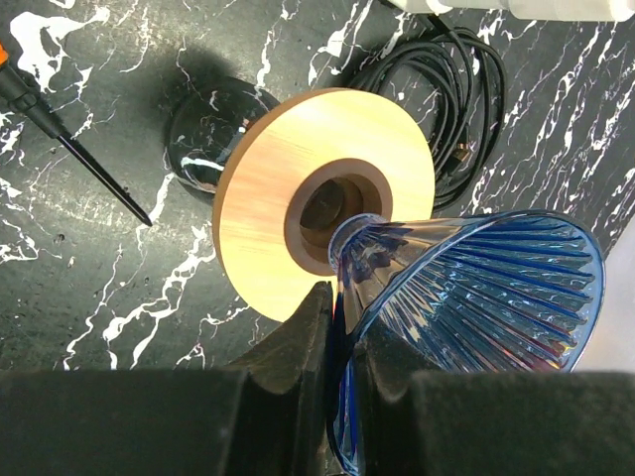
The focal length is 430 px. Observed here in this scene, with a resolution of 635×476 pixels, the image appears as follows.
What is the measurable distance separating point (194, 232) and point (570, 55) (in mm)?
447

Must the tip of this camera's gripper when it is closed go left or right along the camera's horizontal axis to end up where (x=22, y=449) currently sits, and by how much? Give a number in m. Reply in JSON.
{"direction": "left", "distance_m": 0.029}

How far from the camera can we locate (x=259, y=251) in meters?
0.19

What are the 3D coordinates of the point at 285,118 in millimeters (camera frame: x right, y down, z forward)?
(-13, -48, 175)

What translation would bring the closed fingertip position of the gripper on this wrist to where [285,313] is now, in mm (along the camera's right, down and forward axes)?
(-24, 19, 67)

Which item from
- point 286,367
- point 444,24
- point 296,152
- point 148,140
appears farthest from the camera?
point 444,24

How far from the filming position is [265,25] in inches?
11.60

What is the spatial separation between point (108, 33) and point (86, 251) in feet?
0.46

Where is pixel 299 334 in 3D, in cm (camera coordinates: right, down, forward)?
(-0.4, 2.2, 9.8)

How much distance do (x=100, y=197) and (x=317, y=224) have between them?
157mm

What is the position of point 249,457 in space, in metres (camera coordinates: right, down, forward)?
(-0.006, 0.020, 0.039)

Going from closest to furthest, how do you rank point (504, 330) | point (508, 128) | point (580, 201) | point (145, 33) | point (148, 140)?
1. point (504, 330)
2. point (145, 33)
3. point (148, 140)
4. point (508, 128)
5. point (580, 201)

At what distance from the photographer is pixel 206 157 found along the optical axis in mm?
303

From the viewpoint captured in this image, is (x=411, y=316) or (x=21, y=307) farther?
(x=21, y=307)

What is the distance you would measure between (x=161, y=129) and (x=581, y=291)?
0.856 ft

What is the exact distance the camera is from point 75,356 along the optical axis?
0.32 metres

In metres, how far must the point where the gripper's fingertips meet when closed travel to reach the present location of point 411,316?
0.03

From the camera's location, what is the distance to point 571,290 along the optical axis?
0.436ft

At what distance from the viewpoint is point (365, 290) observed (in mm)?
120

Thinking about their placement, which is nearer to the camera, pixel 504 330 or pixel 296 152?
pixel 504 330

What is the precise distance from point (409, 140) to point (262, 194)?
0.262 ft

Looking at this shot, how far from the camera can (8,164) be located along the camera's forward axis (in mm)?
257

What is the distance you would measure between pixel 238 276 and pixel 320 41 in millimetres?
208

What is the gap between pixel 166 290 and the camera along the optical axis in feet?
1.11

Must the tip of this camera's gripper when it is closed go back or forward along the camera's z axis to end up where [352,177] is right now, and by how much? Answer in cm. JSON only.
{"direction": "forward", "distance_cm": 5.8}

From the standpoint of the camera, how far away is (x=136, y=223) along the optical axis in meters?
0.31

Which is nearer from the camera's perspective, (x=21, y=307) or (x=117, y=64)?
(x=117, y=64)
